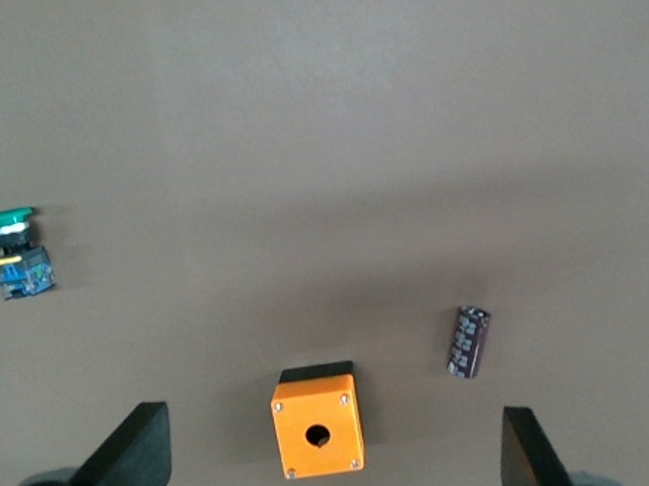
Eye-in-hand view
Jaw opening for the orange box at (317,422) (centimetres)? 7.5 cm.
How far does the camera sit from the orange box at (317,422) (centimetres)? 49.8 cm.
